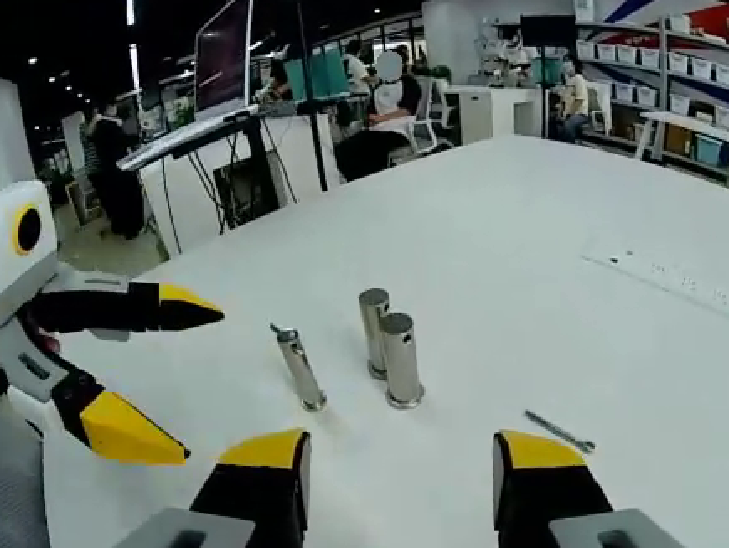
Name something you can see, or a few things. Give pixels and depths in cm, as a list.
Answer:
- bare pins (389,347): 19.4 cm

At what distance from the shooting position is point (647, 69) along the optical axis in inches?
112.80

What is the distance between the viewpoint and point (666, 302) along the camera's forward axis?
0.248 metres

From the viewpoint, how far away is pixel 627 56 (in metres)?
3.029

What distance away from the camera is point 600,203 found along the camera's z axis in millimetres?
455

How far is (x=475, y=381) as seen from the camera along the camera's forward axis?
0.745ft

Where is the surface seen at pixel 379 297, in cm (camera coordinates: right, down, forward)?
(0.9, 1.4, 21.8)

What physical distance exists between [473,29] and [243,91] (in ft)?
18.315

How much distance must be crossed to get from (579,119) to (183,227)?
3.849 m

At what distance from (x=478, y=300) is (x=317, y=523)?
8.79 inches

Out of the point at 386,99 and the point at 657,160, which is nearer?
the point at 386,99

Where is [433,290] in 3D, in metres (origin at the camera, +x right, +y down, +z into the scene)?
(0.064, 0.015, 0.325)

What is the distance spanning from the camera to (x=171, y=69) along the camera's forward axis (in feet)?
12.185

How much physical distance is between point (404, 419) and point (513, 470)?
0.139 m

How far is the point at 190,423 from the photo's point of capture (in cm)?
22.3

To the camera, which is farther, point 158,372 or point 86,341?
point 86,341

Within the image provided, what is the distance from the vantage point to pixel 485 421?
0.647ft

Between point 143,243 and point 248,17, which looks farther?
point 143,243
